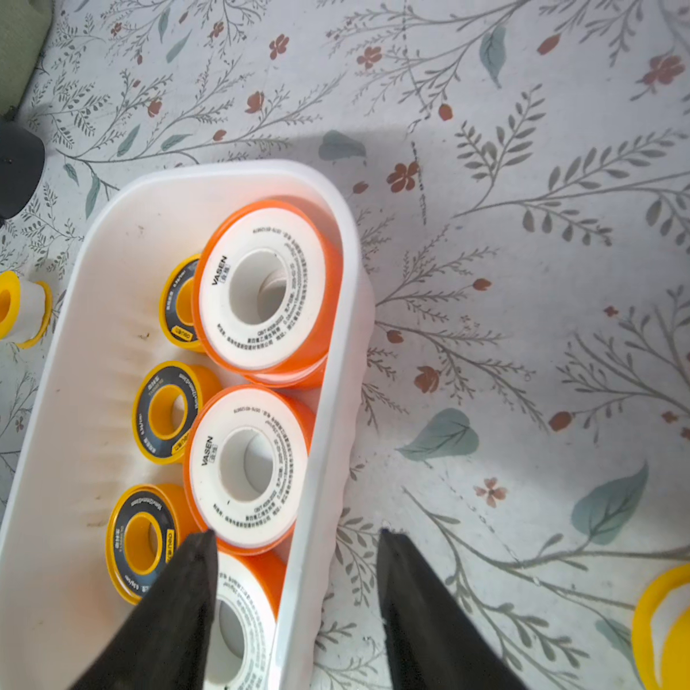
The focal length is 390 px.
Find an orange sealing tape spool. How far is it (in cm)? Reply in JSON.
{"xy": [267, 283], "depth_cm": 18.0}
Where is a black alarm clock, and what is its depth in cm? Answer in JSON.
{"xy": [2, 156], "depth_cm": 35.7}
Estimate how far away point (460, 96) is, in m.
0.200
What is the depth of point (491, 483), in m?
0.160
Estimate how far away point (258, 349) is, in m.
0.166
